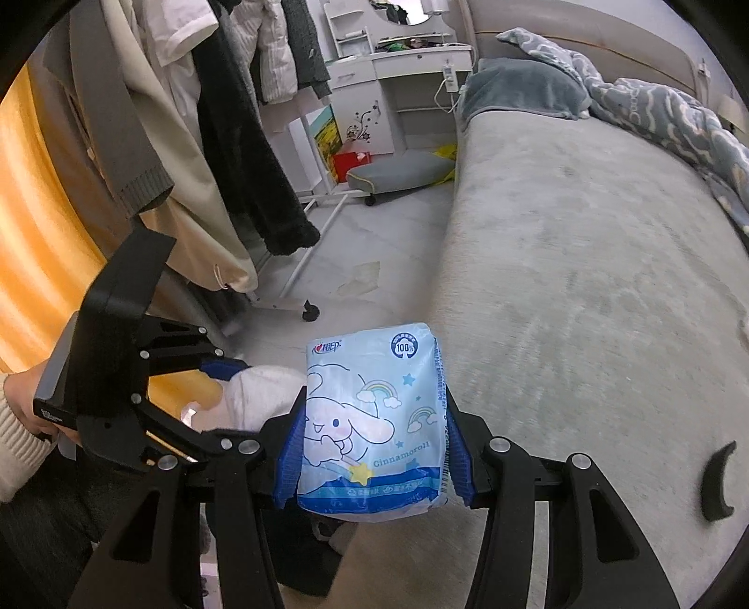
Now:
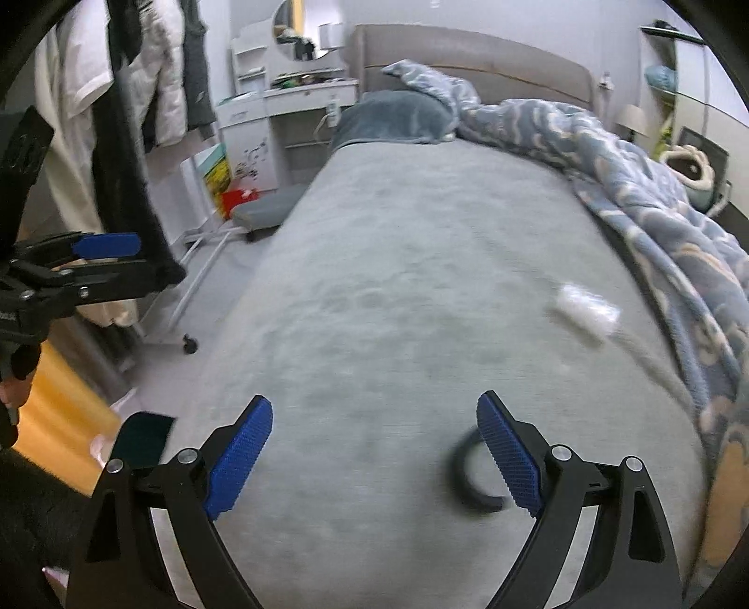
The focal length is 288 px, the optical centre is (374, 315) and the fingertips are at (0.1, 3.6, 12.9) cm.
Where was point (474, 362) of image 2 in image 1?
[699, 384]
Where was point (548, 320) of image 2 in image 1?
[739, 344]
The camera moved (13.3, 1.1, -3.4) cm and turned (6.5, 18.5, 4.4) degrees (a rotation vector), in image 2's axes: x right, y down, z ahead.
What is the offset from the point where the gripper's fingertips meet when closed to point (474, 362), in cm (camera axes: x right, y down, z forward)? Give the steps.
Same point in image 1: (699, 384)
Lens distortion: too large to triangulate
Estimated depth ≈ 18.9 cm
Right of the camera ≈ 7.0 cm
Down from the camera ≈ 3.2 cm
From the fingertips = (right, down, depth) − fingertips = (7.0, 3.2, 18.9) − (0.1, 3.6, 12.9) = (6.9, -0.4, 6.0) cm
Would the fingertips close on that exact spot? no
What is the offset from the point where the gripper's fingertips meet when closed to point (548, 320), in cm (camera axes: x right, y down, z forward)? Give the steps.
Same point in image 1: (739, 344)
Lens distortion: too large to triangulate
Estimated depth ≈ 21.4 cm
Right of the camera ≈ 15.0 cm
Down from the camera ≈ 0.4 cm
From the fingertips = (right, down, depth) − fingertips = (15.0, 0.4, 21.4) − (0.1, 3.6, 12.9) = (14.9, -3.2, 8.5) cm
Would the fingertips close on that exact spot? no
